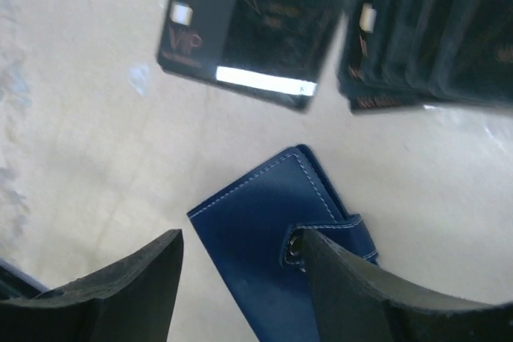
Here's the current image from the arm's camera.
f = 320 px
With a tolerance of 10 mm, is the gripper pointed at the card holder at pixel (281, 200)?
No.
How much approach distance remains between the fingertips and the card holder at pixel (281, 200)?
Around 0.7 cm.
